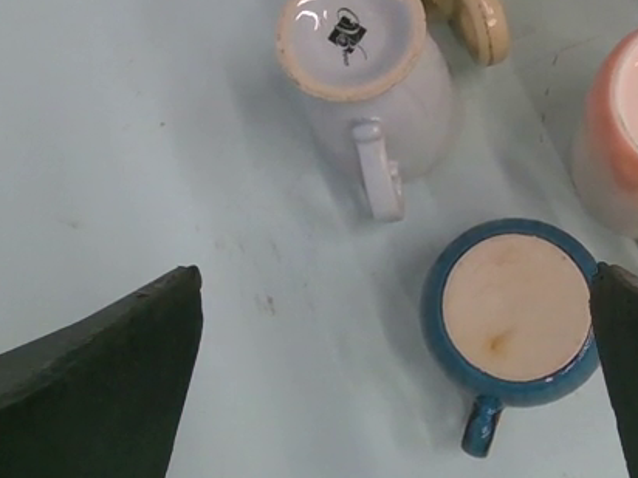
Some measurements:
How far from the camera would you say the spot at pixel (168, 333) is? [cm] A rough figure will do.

13cm

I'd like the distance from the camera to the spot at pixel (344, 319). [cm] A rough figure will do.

36cm

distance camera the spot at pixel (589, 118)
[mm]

274mm

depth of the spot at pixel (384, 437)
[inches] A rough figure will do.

13in

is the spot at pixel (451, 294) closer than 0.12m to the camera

no

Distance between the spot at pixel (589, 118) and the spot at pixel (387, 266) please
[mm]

132mm

